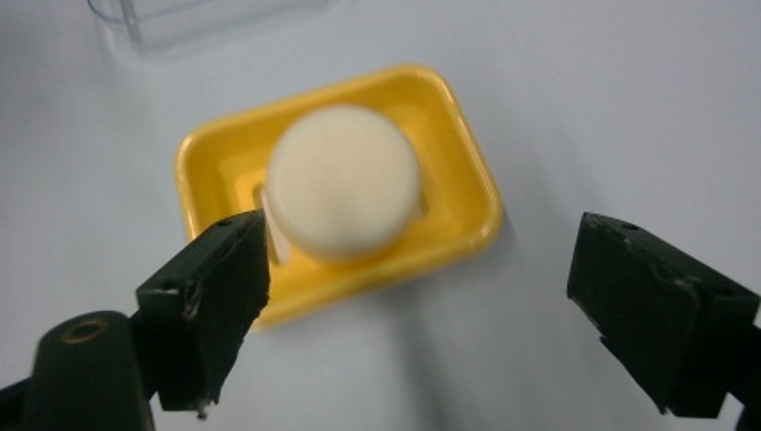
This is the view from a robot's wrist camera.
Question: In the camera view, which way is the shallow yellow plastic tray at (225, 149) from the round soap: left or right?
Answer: left

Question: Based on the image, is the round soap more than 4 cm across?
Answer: yes

